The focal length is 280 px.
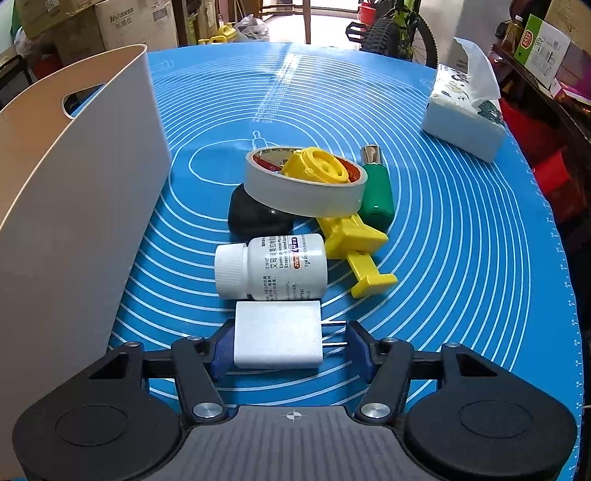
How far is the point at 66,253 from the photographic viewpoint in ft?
0.325

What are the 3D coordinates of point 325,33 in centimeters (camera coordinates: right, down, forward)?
(21.8, -154.0, 168.9)

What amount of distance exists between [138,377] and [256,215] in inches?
4.82

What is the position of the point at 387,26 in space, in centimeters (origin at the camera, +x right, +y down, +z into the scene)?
(19.1, -45.6, 44.9)

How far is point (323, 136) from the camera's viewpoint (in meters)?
0.254

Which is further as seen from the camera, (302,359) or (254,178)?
(254,178)

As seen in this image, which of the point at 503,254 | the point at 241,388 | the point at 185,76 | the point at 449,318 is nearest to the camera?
the point at 241,388

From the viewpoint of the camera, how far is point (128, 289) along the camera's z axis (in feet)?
0.556

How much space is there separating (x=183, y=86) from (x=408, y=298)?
37.0 centimetres

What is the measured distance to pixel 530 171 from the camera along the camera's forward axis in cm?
25.8

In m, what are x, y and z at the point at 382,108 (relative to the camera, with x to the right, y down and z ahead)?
(0.099, -0.153, 0.290)

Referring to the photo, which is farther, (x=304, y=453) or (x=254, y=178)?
(x=254, y=178)

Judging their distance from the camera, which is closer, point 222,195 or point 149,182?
point 149,182

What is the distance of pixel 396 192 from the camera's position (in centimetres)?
21.8

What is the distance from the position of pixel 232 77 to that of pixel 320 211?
0.930ft

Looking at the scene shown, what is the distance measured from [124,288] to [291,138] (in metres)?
0.189

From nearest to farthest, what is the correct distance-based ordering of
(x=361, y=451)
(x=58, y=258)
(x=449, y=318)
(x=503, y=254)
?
(x=361, y=451) < (x=58, y=258) < (x=449, y=318) < (x=503, y=254)

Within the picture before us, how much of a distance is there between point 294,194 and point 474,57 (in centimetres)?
26.9

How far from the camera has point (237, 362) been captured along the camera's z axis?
0.117m

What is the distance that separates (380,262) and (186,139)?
0.214 meters

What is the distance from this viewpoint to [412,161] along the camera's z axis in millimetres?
241

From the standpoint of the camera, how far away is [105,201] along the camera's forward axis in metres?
0.128

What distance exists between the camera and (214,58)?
1.239 feet
